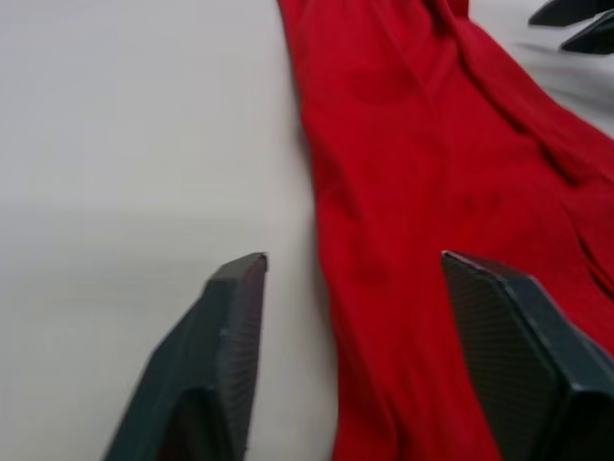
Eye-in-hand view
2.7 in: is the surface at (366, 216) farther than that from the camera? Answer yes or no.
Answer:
Yes
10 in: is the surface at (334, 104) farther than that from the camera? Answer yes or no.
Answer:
No
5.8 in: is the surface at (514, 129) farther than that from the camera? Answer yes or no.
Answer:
Yes
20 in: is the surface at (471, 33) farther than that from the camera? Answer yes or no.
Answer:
No
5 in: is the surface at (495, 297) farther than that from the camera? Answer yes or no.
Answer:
No
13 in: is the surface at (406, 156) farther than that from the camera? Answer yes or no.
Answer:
No
